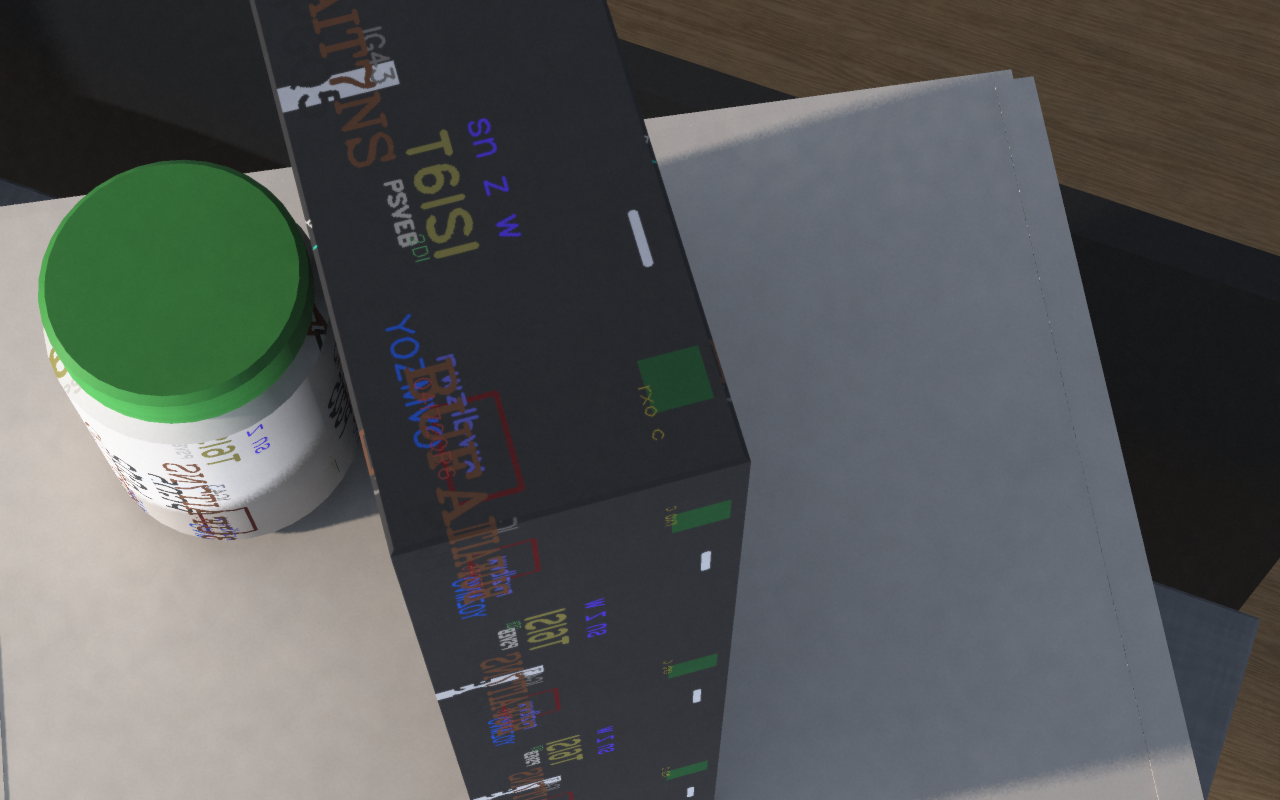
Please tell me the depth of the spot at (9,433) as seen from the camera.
around 682 mm
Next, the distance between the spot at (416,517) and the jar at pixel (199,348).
around 221 mm
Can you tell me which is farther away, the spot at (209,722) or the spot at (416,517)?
the spot at (209,722)
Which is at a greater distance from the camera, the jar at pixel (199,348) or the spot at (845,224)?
the spot at (845,224)
